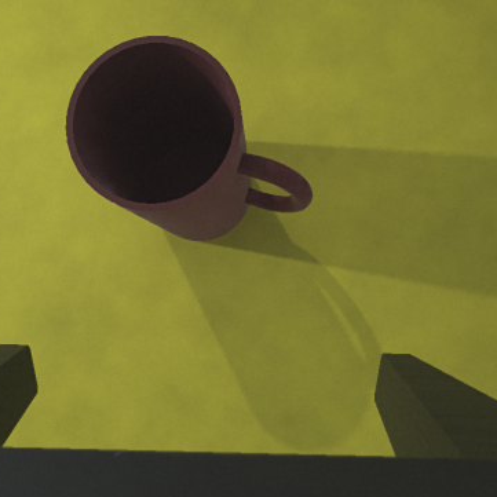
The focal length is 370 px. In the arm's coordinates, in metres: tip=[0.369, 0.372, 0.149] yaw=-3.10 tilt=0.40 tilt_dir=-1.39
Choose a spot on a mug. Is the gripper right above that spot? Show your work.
Mug: at (171, 139)
Where the gripper would land: (240, 319)
Offset right in the picture: about -0.048 m
Offset up in the picture: about 0.118 m
Picture right, in the arm's axes = (cos(yaw), sin(yaw)) = (cos(-3.10), sin(-3.10)) = (-0.999, -0.042)
Picture up, in the arm's axes = (-sin(yaw), cos(yaw)) = (0.042, -0.999)
Move = offset right * picture right + offset up * picture up = -0.048 * (-0.999, -0.042) + 0.118 * (0.042, -0.999) = (0.053, -0.116) m
New position = tip + move = (0.369, 0.372) + (0.053, -0.116) = (0.422, 0.256) m
Distance to move = sqrt(0.053^2 + (-0.116)^2) = 0.128 m
Lined up (within 0.02 m)? 0.128 >= 0.02, so no
